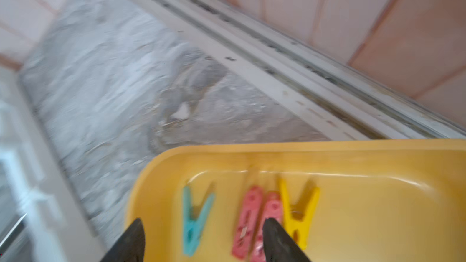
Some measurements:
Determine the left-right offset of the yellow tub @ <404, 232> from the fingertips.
146 mm to the right

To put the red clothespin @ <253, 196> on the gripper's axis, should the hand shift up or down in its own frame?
down

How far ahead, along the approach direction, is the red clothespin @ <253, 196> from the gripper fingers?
64 mm

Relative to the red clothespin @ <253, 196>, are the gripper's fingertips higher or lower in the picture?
lower

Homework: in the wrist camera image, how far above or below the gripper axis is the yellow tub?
48 mm down

